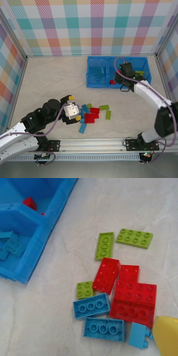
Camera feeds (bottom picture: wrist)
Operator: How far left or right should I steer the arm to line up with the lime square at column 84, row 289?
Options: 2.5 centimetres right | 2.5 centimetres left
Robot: 2.5 centimetres right
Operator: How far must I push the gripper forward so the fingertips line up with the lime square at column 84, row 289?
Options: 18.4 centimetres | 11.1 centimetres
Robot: 18.4 centimetres
